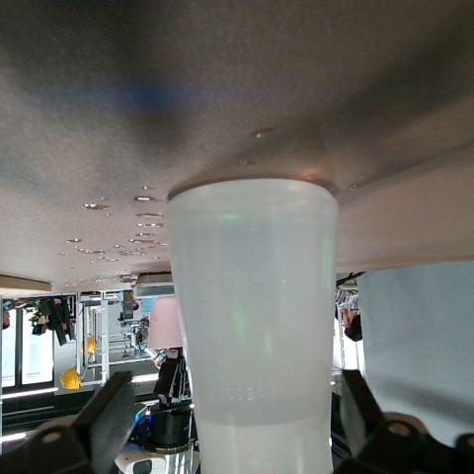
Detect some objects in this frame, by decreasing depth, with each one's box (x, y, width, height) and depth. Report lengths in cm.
pink lampshade: [148, 296, 35, 53], 62.6 cm
translucent plastic cup: [166, 179, 172, 295], 12.8 cm

